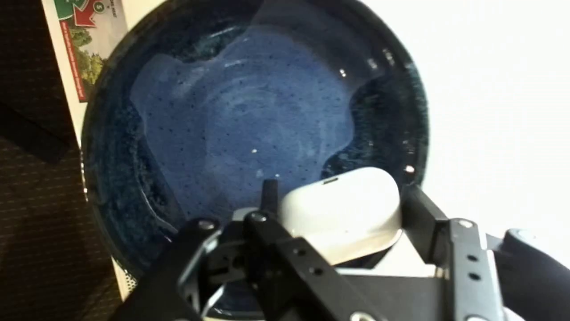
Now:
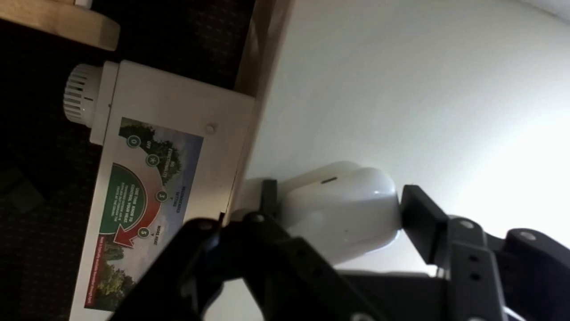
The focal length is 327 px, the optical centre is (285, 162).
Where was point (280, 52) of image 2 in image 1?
out of view
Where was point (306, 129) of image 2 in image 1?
out of view
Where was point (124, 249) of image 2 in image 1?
[88, 31]
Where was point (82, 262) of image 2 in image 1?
[57, 55]
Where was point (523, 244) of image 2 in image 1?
on the gripper
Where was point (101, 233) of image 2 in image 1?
[61, 19]
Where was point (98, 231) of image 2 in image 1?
[57, 17]
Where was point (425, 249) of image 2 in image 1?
on the gripper
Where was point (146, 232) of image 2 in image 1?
[102, 7]
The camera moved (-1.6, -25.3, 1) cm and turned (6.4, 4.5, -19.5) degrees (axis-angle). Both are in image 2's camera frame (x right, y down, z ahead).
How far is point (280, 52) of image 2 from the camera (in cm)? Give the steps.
In image 1: out of view, so can't triangulate
Estimated depth ≈ 15.0 cm
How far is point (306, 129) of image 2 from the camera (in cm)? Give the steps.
In image 1: out of view, so can't triangulate
Estimated depth ≈ 16.1 cm
